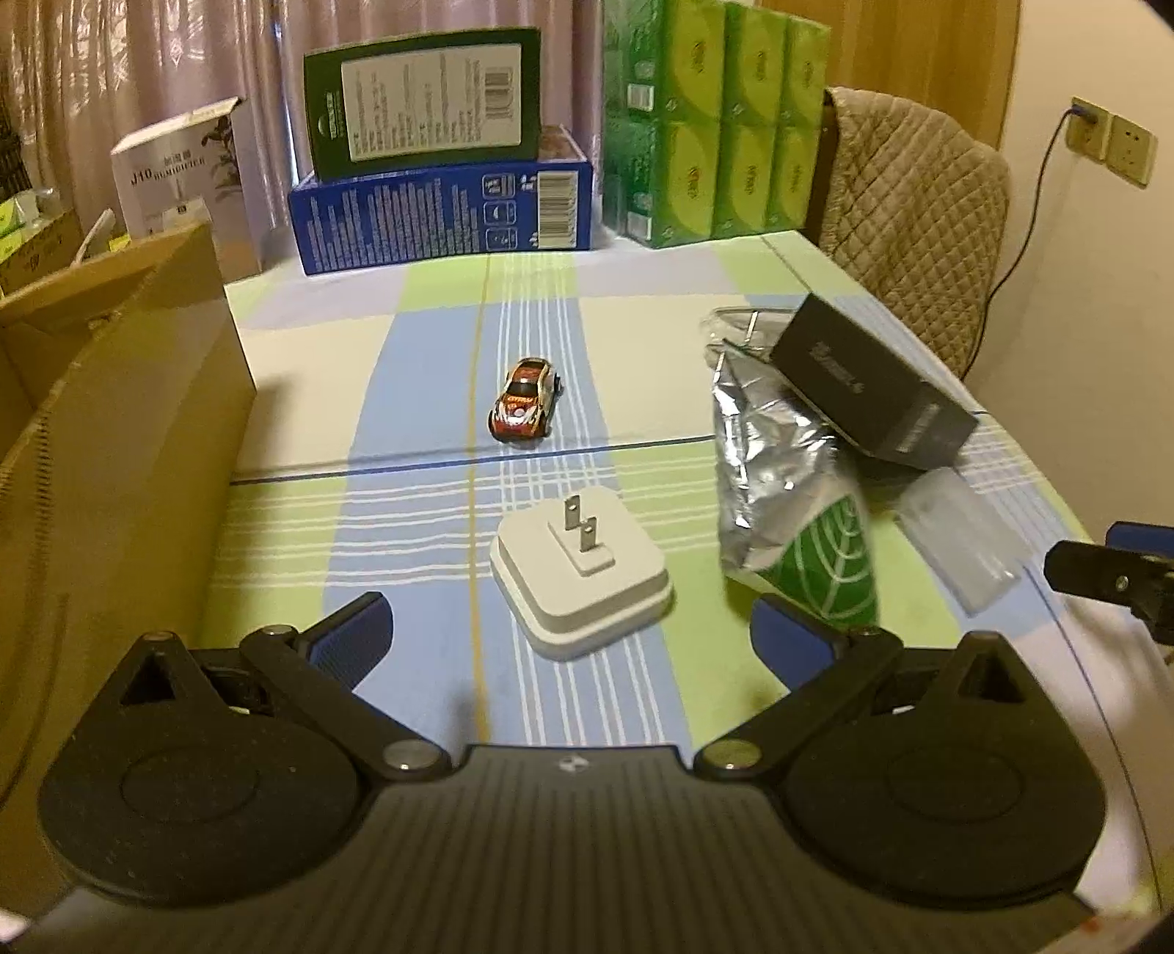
Prompt: Tell me if the small toy car would slide into a 6.2 cm opening without touching the sides. (Y/N)
Response: Y.

Prompt: Depth comparison between the black box located at column 894, row 415 and the large cardboard box located at column 124, row 372: which is farther?
Response: The black box.

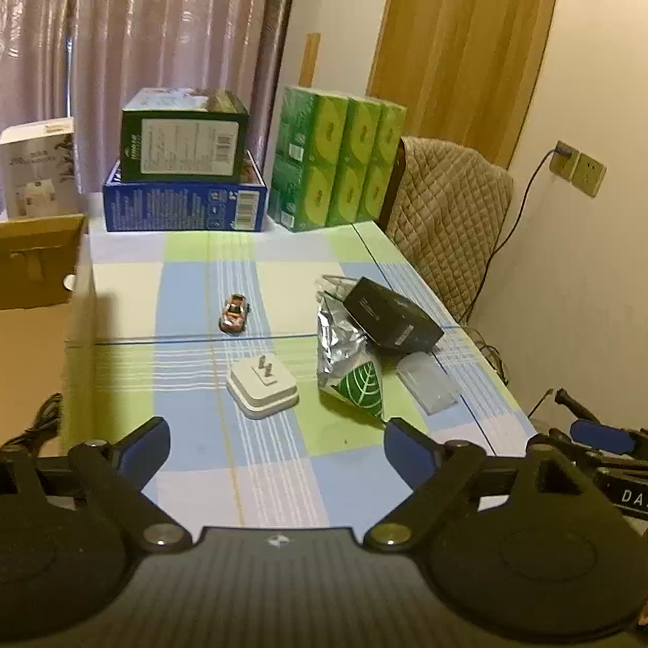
Prompt: Depth comparison between the black box located at column 396, row 324 and the white box located at column 38, row 151: which is farther?
Response: The white box.

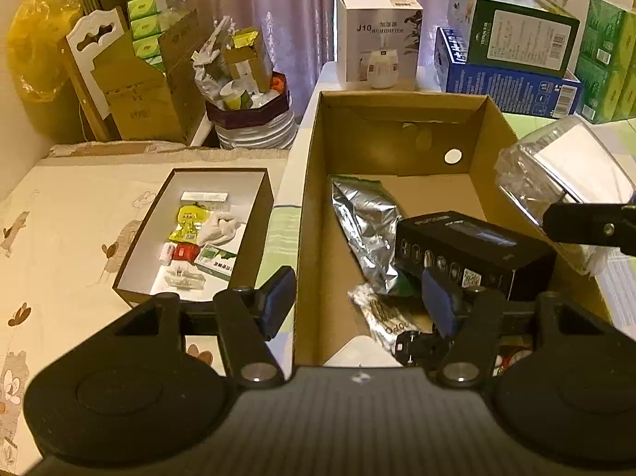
Prompt: Depth comparison between the black box located at column 475, row 252 and the blue box located at column 517, row 92: which is farther?
Response: The blue box.

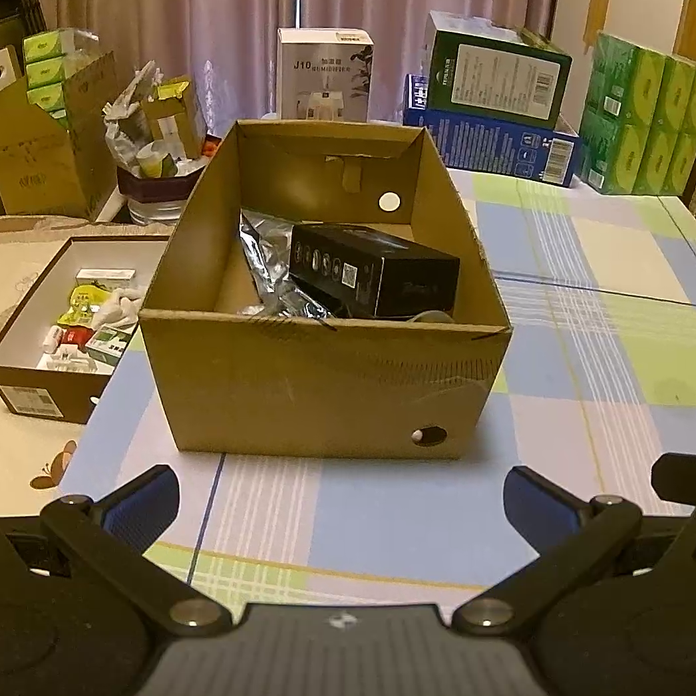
Prompt: Depth comparison between the white carton located at column 323, row 64 and the cardboard box located at column 242, row 382: which is farther?
Response: The white carton.

